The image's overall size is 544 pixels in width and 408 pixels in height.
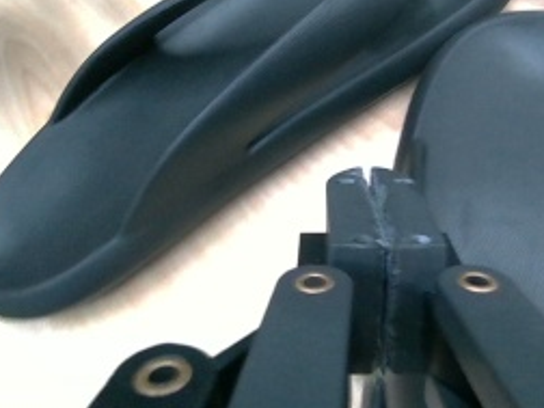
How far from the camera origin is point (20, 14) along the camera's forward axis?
13.11 inches

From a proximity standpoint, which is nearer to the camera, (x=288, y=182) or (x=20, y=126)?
(x=288, y=182)

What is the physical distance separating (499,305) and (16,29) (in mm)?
356

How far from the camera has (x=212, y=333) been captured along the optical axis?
0.19 m

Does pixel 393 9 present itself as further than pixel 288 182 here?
No

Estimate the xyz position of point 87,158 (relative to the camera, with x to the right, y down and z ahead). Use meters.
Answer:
(-0.079, -0.020, 0.213)

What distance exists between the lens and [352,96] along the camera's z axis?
19.0 cm

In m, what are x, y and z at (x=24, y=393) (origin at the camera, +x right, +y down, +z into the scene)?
(-0.099, 0.076, 0.206)

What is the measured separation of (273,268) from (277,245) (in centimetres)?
1.0

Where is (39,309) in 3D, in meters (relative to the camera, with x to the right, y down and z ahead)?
(-0.089, 0.041, 0.196)

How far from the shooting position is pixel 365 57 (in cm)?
19.0

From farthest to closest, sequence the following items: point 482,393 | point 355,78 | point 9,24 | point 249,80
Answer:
point 9,24 > point 355,78 > point 249,80 > point 482,393

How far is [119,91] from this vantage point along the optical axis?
22.4 cm

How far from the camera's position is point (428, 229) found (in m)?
0.08

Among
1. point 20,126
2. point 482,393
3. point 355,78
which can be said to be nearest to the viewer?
point 482,393

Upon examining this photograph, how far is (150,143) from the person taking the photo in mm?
205

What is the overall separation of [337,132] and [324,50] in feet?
0.16

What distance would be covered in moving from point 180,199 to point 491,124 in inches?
4.89

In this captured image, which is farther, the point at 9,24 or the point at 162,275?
the point at 9,24

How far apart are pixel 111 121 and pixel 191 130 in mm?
67

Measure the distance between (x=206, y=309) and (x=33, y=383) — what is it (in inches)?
3.07

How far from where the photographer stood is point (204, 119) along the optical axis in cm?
16.8

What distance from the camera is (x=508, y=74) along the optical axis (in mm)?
176
